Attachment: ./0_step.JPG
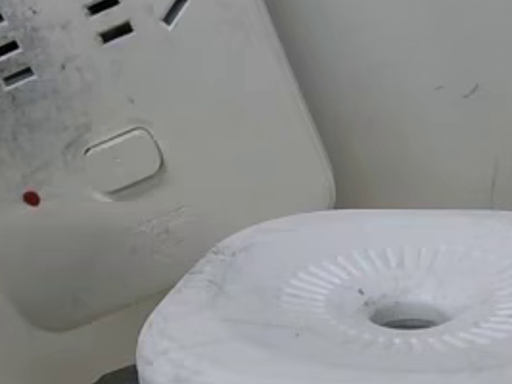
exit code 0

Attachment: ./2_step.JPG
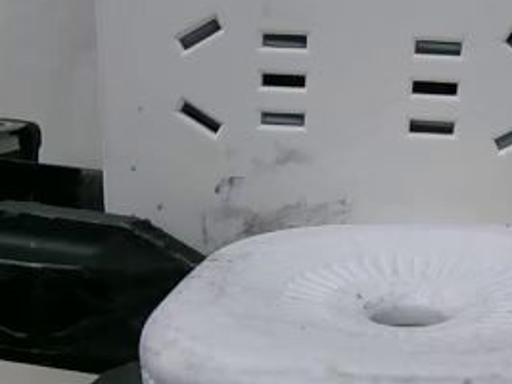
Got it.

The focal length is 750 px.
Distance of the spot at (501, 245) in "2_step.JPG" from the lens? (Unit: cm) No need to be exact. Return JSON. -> {"result_cm": 9}
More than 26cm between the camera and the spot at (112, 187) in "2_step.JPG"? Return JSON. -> {"result": false}
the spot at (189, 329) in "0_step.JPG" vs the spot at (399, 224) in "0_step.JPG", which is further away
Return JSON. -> {"result": "spot at (399, 224) in \"0_step.JPG\""}
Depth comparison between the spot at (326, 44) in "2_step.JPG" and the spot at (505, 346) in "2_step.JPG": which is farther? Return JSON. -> {"result": "spot at (326, 44) in \"2_step.JPG\""}
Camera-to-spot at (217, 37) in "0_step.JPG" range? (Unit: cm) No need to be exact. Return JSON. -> {"result_cm": 18}
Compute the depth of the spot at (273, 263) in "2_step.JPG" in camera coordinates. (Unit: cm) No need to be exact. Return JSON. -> {"result_cm": 10}
